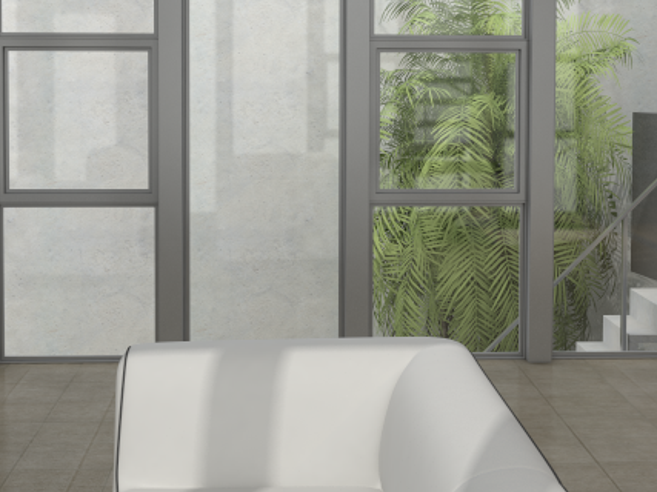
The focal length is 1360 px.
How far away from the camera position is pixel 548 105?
668cm

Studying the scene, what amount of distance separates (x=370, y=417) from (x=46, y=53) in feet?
12.0

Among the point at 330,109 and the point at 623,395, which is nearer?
the point at 623,395

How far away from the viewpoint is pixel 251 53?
22.0ft

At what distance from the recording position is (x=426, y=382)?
3324mm

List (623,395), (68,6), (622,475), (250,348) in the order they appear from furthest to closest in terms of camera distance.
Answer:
(68,6) > (623,395) > (622,475) > (250,348)

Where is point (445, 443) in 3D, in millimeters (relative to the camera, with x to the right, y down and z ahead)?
(239, 402, 2825)

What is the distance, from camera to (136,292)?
683 cm

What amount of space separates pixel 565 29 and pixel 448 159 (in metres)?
0.87

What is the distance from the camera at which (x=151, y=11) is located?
666 centimetres

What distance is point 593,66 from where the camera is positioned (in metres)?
6.78

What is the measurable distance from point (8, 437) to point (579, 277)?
2965mm

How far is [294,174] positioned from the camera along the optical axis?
6790 mm

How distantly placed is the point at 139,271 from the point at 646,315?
2569 millimetres

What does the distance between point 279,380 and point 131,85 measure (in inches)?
133

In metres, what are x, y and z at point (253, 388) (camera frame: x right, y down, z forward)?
(-0.20, 0.37, 3.62)

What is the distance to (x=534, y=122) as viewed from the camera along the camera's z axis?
6.68 meters

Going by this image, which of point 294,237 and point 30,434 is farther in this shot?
point 294,237

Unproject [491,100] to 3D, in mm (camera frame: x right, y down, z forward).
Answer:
(816, -727, 6779)

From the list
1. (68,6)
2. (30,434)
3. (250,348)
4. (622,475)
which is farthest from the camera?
(68,6)

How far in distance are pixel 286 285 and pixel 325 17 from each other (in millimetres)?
1347

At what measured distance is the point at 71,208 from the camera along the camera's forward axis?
677 centimetres
